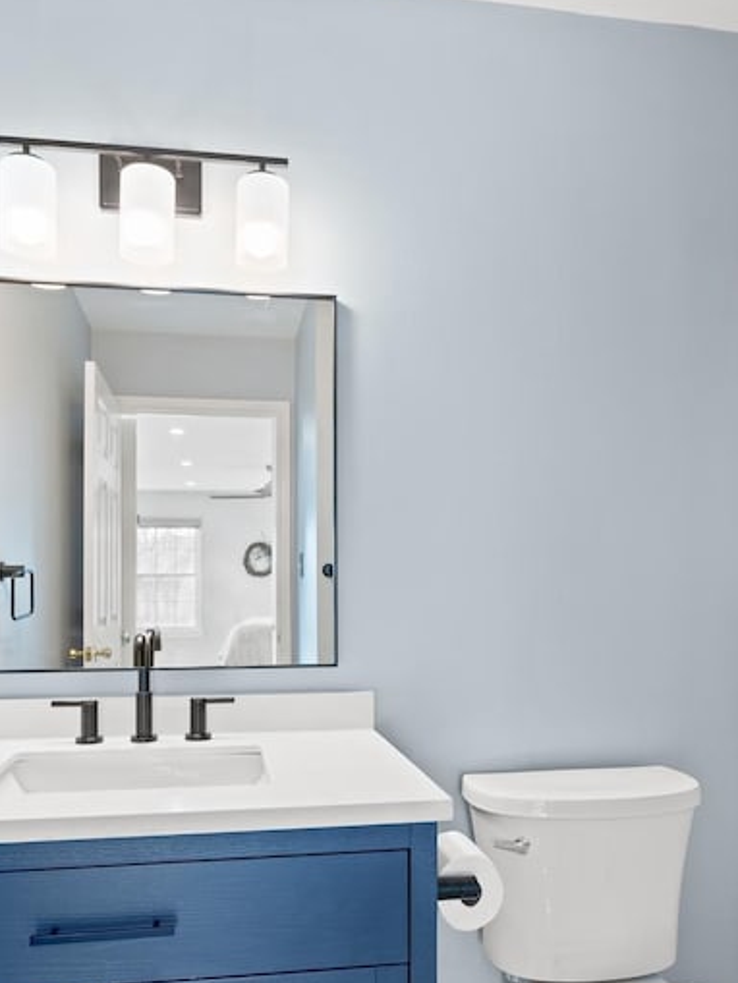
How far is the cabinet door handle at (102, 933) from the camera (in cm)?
123.6
